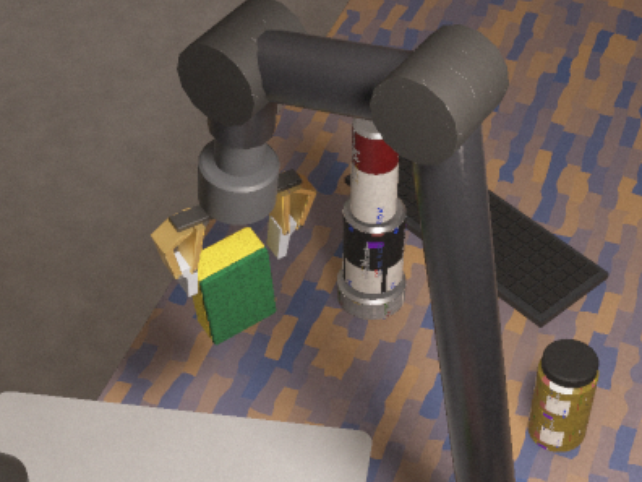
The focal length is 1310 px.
Input: Out of point (83, 265) and the jar seen at (563, 395), which is closer in?
Output: Closer: the jar seen at (563, 395)
Input: Who is nearer to the camera, point (641, 187) or point (273, 226)?
Output: It's point (273, 226).
Input: Depth check: which is nearer the camera, point (506, 258) or point (378, 39)?
Output: Point (506, 258), by the look of it.
Input: hey which is further back, point (201, 190) or point (633, 120)
Output: point (633, 120)
